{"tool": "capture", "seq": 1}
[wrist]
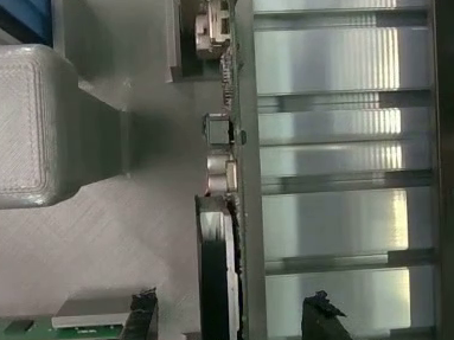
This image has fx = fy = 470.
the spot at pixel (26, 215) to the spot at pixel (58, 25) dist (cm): 9.2
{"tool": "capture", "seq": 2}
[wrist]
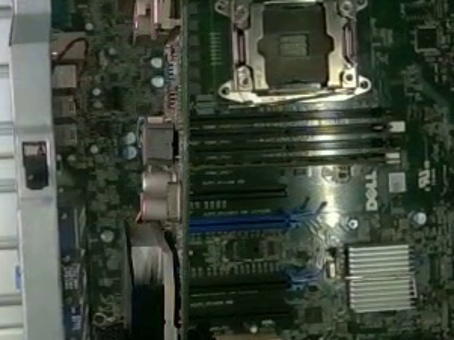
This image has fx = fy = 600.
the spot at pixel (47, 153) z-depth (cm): 23.4
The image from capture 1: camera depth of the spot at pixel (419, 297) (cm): 23.6
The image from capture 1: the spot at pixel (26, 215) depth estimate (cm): 21.6
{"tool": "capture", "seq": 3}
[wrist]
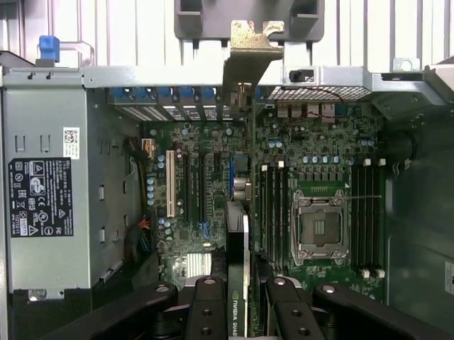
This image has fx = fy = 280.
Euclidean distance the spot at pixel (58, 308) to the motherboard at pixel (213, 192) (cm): 20.8
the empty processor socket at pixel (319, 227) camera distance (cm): 37.5
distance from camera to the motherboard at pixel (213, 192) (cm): 37.3
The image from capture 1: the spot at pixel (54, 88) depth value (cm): 8.0
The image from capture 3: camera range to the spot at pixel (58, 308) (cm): 22.7
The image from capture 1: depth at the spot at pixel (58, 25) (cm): 17.5
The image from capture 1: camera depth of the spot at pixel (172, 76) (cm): 20.0
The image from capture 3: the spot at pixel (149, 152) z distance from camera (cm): 34.5
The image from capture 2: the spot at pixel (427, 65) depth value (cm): 42.5
